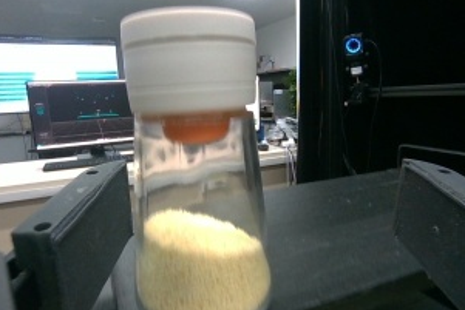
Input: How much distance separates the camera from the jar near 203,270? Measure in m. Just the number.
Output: 0.132
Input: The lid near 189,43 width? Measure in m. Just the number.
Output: 0.051
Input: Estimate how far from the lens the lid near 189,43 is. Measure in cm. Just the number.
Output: 11.8
